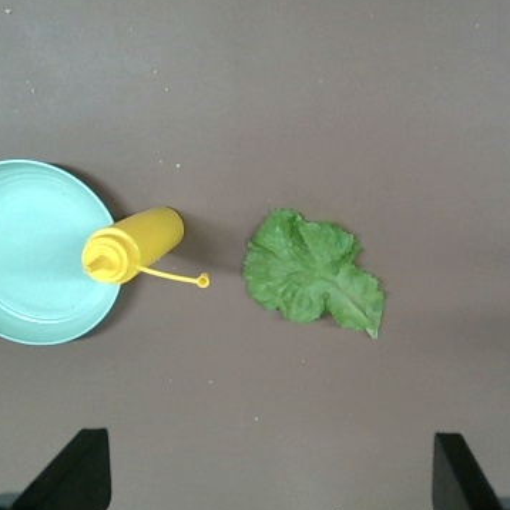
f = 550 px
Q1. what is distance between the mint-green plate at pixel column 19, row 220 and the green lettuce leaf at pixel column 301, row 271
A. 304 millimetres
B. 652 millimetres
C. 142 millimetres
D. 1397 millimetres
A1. A. 304 millimetres

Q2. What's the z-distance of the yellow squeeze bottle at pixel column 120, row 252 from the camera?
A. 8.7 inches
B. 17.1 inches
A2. B. 17.1 inches

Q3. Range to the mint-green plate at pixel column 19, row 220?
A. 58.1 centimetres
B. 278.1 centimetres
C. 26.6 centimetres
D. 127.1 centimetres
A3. A. 58.1 centimetres

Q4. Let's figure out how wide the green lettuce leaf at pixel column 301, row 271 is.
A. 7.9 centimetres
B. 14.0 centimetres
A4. B. 14.0 centimetres

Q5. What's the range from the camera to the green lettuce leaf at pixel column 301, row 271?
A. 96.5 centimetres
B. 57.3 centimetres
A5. B. 57.3 centimetres

